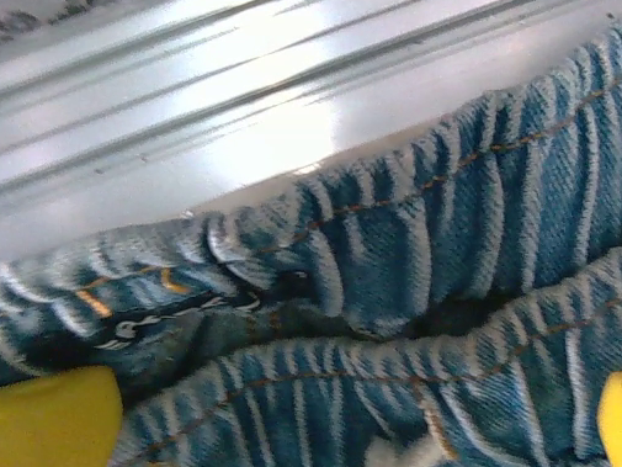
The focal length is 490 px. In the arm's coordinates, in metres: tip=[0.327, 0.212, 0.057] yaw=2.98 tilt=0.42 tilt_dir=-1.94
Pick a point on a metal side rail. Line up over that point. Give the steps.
Metal side rail: at (277, 65)
Spot straight below the gripper: (354, 373)
Offset right in the picture ≈ -0.021 m
Offset up in the picture ≈ 0.079 m
Picture right, in the arm's axes = (cos(yaw), sin(yaw)) = (cos(2.98), sin(2.98)) = (-0.987, 0.161)
Picture up, in the arm's axes = (-sin(yaw), cos(yaw)) = (-0.161, -0.987)
Move = offset right · picture right + offset up · picture up = -0.021 · (-0.987, 0.161) + 0.079 · (-0.161, -0.987) = (0.008, -0.081) m
Target = tip + move = (0.327, 0.212) + (0.008, -0.081) = (0.335, 0.131) m
Length of the move = √(0.008² + (-0.081)²) = 0.081 m
Lined up before the move (within 0.02 m)? 0.081 ≥ 0.02, so no
